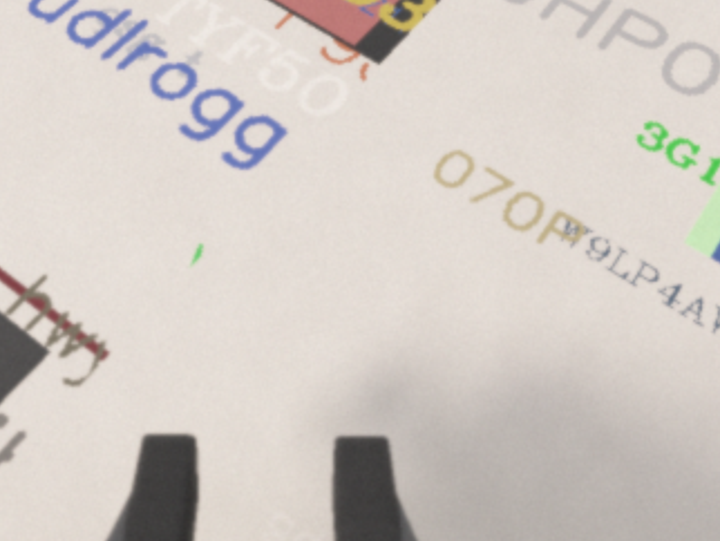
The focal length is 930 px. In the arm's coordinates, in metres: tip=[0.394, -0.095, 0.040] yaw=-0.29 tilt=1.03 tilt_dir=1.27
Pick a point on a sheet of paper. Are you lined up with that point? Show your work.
Sheet of paper: pixel (276, 264)
Where the gripper would land if lowered vertically: (263, 513)
Offset right in the picture ≈ 0.001 m
Offset up in the picture ≈ 0.039 m
Picture right, in the arm's axes = (cos(yaw), sin(yaw)) = (cos(-0.29), sin(-0.29)) = (0.958, -0.286)
Picture up, in the arm's axes = (-sin(yaw), cos(yaw)) = (0.286, 0.958)
Move = offset right · picture right + offset up · picture up = 0.001 · (0.958, -0.286) + 0.039 · (0.286, 0.958) = (0.012, 0.037) m
Goal = tip + move = (0.394, -0.095) + (0.012, 0.037) = (0.406, -0.058) m
Distance to move = √(0.012² + 0.037²) = 0.039 m
Lined up (within 0.02 m)? 0.039 ≥ 0.02, so no
